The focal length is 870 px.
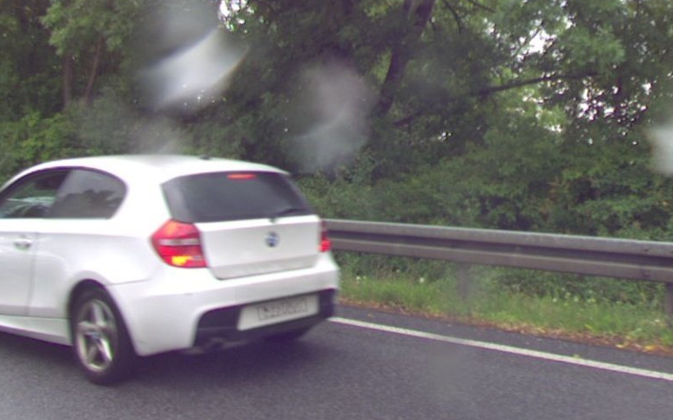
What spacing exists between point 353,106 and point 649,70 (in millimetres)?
4535

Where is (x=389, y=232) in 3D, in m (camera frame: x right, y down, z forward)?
(0.28, 0.11, 4.52)

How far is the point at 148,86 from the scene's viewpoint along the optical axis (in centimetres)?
1789

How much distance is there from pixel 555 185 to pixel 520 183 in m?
1.27

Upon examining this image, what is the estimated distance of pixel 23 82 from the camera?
22575mm

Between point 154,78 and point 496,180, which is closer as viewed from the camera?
point 496,180

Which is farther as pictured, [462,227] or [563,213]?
[563,213]

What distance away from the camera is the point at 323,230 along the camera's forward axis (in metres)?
4.42

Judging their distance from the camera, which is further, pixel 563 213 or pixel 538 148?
pixel 538 148

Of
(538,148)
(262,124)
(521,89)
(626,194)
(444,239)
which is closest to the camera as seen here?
(444,239)

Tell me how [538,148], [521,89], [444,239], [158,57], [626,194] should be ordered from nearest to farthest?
[444,239]
[626,194]
[538,148]
[521,89]
[158,57]

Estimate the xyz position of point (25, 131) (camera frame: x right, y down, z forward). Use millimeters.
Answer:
(-7115, -1790, 20368)

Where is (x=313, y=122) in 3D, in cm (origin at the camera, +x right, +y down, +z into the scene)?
(-34, -137, 1381)

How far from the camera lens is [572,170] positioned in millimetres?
10959

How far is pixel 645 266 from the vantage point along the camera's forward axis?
663cm

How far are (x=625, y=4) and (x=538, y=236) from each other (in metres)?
3.28

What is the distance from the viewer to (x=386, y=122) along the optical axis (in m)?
14.0

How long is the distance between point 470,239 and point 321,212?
1.00m

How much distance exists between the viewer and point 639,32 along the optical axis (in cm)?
1122

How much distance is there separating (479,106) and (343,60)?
7.40ft

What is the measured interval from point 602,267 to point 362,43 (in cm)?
642

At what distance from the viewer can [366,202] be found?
4.58 m

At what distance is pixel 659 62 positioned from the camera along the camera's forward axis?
428 inches
